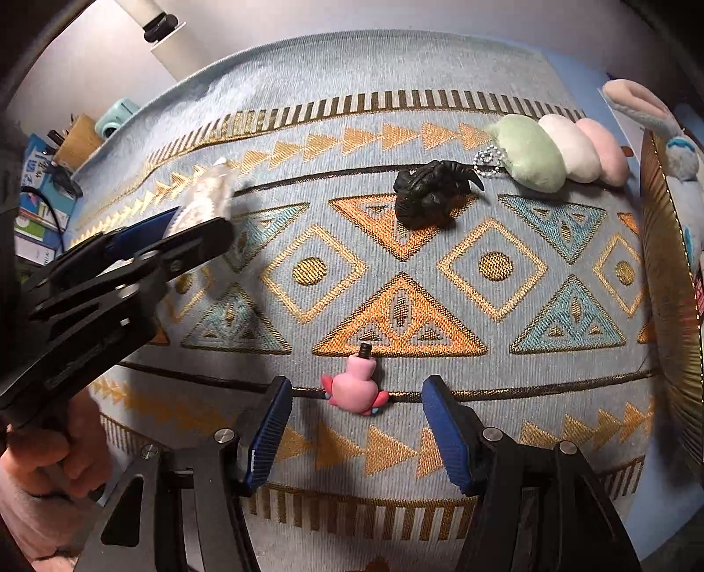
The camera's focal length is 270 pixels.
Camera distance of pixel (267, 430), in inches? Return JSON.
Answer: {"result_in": 3.3}
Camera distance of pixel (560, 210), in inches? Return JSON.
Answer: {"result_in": 5.1}
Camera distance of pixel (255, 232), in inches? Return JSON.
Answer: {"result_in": 6.5}
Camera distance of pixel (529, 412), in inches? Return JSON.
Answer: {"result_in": 4.7}
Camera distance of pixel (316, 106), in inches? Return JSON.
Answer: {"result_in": 6.9}
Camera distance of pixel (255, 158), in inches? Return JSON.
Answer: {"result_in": 7.0}
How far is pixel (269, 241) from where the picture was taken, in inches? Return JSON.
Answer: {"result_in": 6.4}
